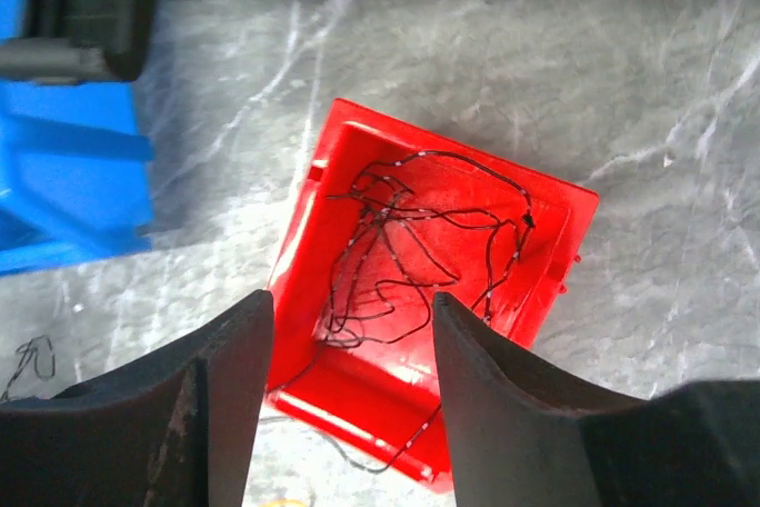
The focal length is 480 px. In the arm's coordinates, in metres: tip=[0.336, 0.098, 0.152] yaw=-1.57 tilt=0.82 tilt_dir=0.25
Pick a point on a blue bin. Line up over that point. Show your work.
Blue bin: at (18, 156)
Spot straight below the gripper: (421, 250)
Gap right in the picture: about -0.174 m
Gap up in the picture: about 0.050 m
Picture right, in the arm's axes = (cos(yaw), sin(yaw)) = (cos(-1.57), sin(-1.57)) = (0.001, -1.000)
Picture up, in the arm's axes = (-sin(yaw), cos(yaw)) = (1.000, 0.001)
Move = gap right * picture right + gap up * picture up = -0.174 * (0.001, -1.000) + 0.050 * (1.000, 0.001) = (0.050, 0.174) m
New position = tip + move = (0.336, 0.098) + (0.050, 0.174) = (0.386, 0.272) m
Distance to move = sqrt(0.050^2 + 0.174^2) = 0.181 m
Lined up before the move (within 0.02 m)? 0.181 >= 0.02, so no
